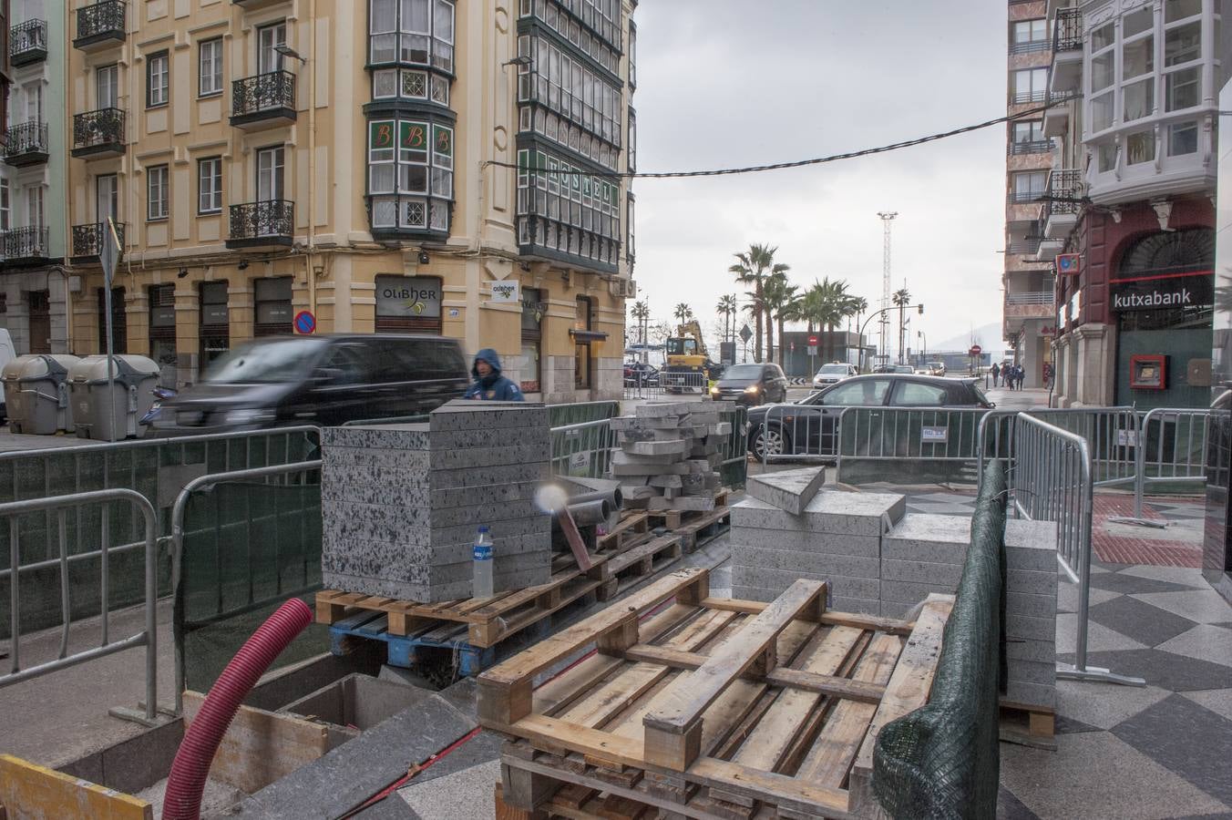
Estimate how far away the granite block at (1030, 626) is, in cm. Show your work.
Endpoints: (1005, 627), (1056, 628)
True size ≈ 23.5 cm
Size in pixels = √((1056 - 1005)² + (628 - 627)²) = 51 px
Focal length ≈ 870 px
Depth = focal length × true size / size in pixels = 870 × 23.5 / 51 = 400.9 cm
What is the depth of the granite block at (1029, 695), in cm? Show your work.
Endpoints: (1002, 699), (1056, 699)
True size ≈ 25.1 cm
Size in pixels = 1056 - 1002 = 54 px
Depth = focal length × true size / size in pixels = 870 × 25.1 / 54 = 404.4 cm
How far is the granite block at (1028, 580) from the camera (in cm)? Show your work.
Endpoints: (1005, 578), (1058, 581)
True size ≈ 24.1 cm
Size in pixels = √((1058 - 1005)² + (581 - 578)²) = 53 px
Depth = focal length × true size / size in pixels = 870 × 24.1 / 53 = 395.6 cm
